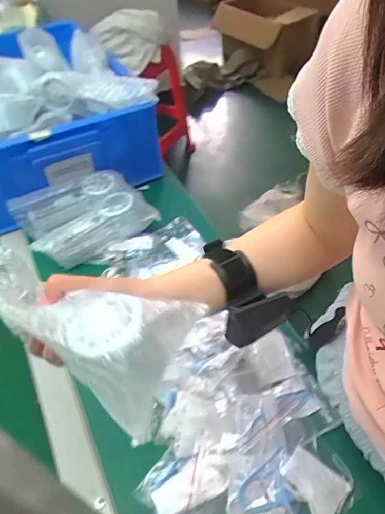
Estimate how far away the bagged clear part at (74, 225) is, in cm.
68.1
